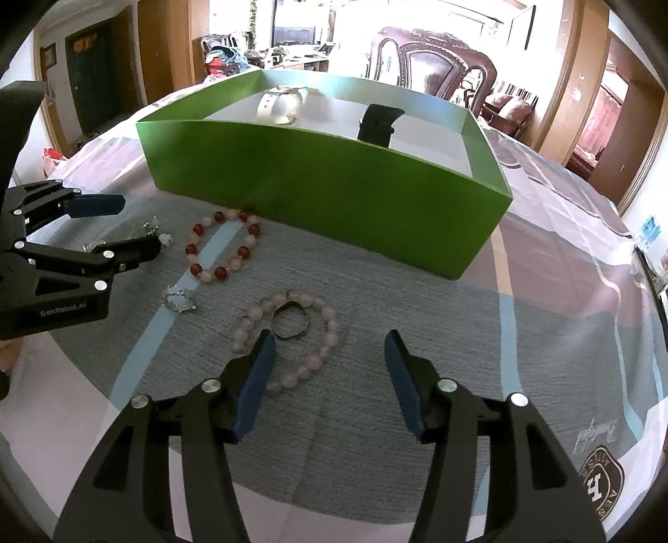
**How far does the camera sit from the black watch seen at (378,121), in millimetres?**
133 millimetres

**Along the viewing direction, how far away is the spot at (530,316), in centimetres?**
15.0 centimetres

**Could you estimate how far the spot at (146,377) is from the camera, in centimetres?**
10.5 centimetres

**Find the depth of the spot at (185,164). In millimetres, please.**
162 millimetres

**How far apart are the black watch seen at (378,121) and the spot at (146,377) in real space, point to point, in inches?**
7.8 inches

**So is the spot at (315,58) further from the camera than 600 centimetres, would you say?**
Nope

